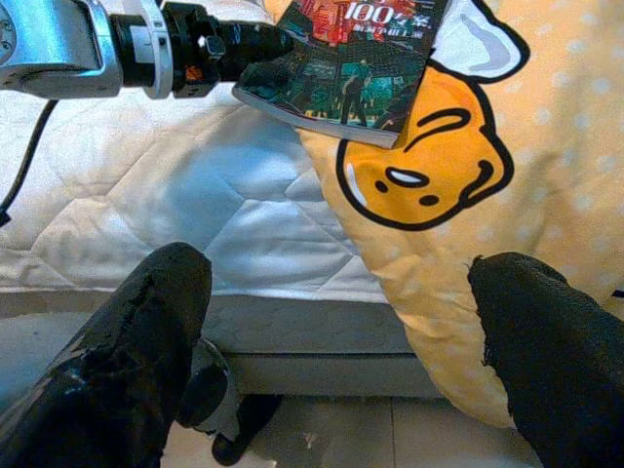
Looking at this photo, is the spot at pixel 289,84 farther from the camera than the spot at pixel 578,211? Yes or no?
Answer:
yes
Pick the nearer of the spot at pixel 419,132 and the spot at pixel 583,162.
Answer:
the spot at pixel 583,162
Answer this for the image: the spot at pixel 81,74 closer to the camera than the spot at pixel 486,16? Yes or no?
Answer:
yes
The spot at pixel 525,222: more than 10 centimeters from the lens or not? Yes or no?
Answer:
yes
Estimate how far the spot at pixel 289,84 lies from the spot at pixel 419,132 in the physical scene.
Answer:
about 11.6 centimeters
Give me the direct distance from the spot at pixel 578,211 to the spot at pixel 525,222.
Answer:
about 3.1 centimeters
